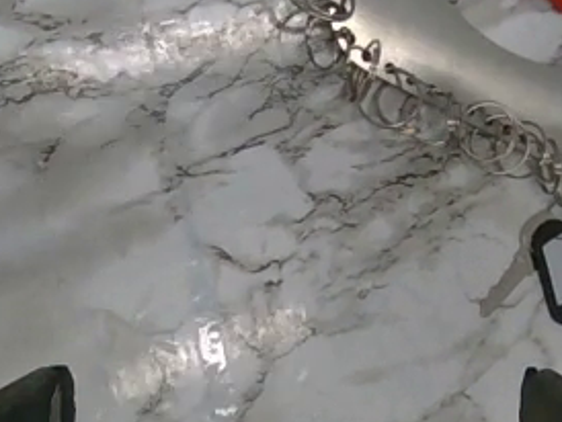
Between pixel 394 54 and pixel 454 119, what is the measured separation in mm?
37

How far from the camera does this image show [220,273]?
268 mm

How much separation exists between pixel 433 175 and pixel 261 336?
0.09 meters

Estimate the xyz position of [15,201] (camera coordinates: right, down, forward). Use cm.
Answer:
(-7.7, -0.2, 23.8)

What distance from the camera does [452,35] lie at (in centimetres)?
30.2

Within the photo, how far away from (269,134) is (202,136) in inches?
0.95

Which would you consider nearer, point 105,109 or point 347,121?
point 105,109

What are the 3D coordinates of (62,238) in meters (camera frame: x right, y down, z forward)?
(-0.065, 0.009, 0.245)

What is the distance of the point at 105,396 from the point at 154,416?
0.059 feet

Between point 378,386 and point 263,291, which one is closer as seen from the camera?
point 263,291

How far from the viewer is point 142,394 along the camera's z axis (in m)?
0.26

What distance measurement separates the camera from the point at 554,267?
335 millimetres

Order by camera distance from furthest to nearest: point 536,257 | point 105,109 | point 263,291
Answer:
point 536,257 → point 263,291 → point 105,109

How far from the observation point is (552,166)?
0.33 metres

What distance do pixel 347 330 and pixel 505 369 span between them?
0.267ft

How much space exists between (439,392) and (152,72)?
164 millimetres

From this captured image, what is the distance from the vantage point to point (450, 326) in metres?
0.31

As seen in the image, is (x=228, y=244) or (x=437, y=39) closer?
(x=228, y=244)

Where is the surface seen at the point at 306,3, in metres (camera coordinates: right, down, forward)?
(0.009, -0.070, 0.278)

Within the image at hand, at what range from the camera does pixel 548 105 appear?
1.071ft

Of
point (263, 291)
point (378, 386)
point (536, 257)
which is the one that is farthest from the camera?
point (536, 257)

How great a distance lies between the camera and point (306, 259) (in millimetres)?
283

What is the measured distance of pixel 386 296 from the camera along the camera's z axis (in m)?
0.30
